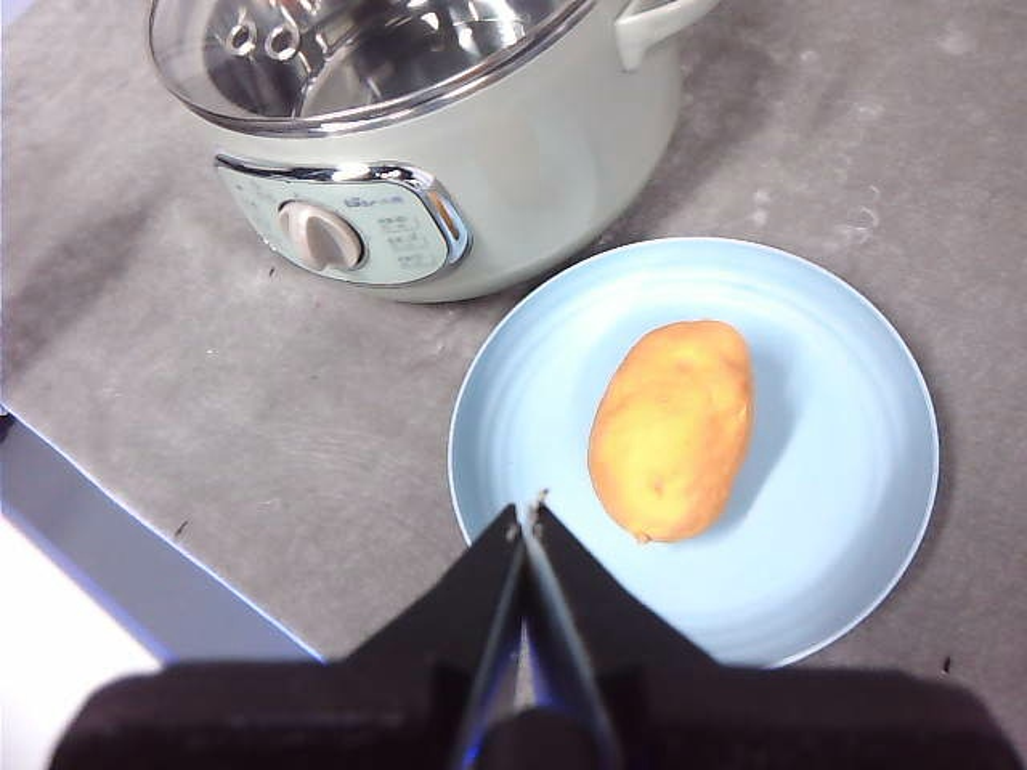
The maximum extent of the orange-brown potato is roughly 88 mm.
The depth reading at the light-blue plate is 289 mm.
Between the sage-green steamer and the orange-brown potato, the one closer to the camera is the orange-brown potato.
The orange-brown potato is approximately 60 mm in width.
